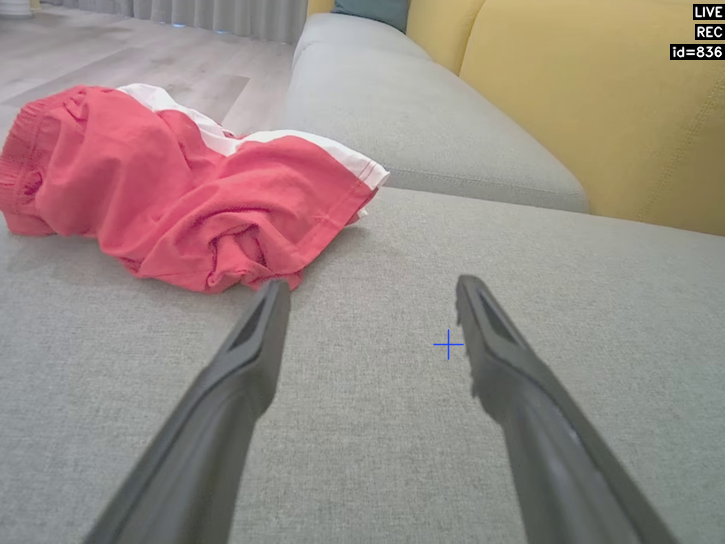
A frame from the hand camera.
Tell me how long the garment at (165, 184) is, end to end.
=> Around 23.1 cm.
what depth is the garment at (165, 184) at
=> Around 29.5 cm.
